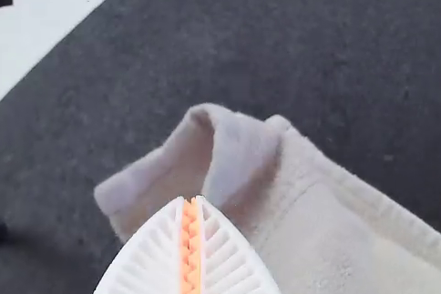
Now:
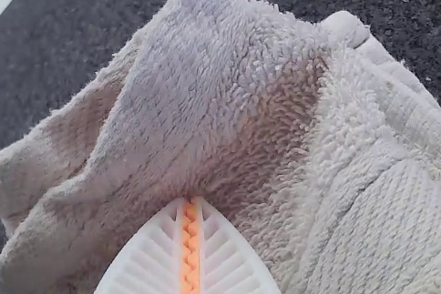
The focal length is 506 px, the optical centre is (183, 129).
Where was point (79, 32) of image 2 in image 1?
[106, 104]
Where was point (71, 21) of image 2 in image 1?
[97, 97]
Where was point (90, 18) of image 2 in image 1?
[114, 96]
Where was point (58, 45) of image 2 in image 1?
[89, 113]
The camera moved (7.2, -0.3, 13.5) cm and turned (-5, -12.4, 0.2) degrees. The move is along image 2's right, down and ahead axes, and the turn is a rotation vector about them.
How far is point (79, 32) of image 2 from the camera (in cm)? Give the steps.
Match in image 1: (106, 104)
Lens distortion: small
Without the rotation = (106, 104) rotated by (5, 12.4, -0.2) degrees = (216, 60)
Disparity in x = 216 - 79 = 137 px
Pixels from centre = 216 - 183 = 33 px
Depth = (focal length * move right - pixels from centre * move ahead) / disparity = (506 * 7.2 - 33 * 13.5) / 137 = (3643.2 - 445.5) / 137 = 3197.7 / 137 = 23.3 cm
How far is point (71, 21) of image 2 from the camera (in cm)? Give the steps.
Match in image 1: (97, 97)
Lens distortion: too large to triangulate
Estimated depth ≈ 24.0 cm
